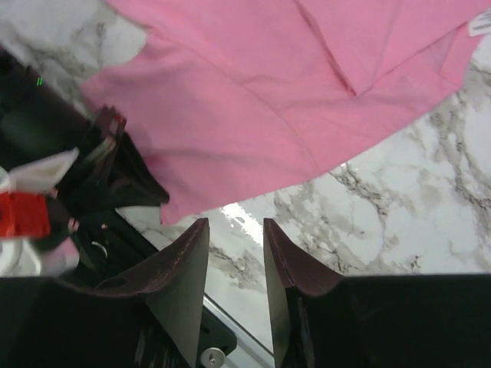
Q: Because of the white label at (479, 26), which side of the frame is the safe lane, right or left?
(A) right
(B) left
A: B
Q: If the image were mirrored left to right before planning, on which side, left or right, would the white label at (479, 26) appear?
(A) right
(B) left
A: B
